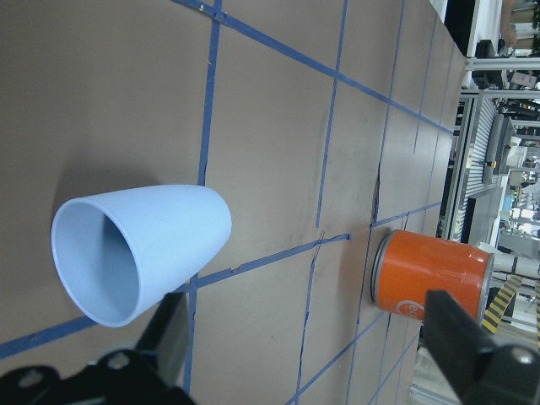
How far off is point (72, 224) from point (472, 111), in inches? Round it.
approx. 82 inches
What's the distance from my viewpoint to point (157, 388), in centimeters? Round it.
approx. 9 centimeters
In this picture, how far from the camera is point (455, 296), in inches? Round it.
approx. 28 inches
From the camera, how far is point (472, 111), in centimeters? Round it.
approx. 194 centimeters
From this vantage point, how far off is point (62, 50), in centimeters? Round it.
approx. 24 centimeters
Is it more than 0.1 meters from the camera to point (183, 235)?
yes
